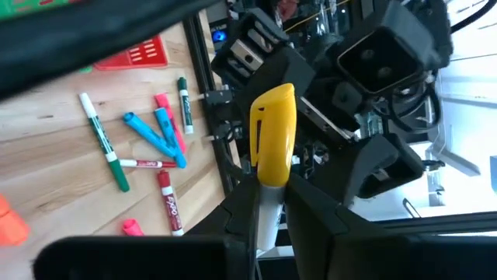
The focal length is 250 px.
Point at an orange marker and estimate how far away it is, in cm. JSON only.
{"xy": [14, 229], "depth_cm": 21.1}
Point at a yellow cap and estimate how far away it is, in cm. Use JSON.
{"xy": [273, 109], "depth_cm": 8.5}
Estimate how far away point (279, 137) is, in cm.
8.8
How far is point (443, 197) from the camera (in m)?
3.54
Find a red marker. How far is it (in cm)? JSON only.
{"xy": [165, 180], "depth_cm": 41.7}
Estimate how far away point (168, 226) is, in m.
0.42
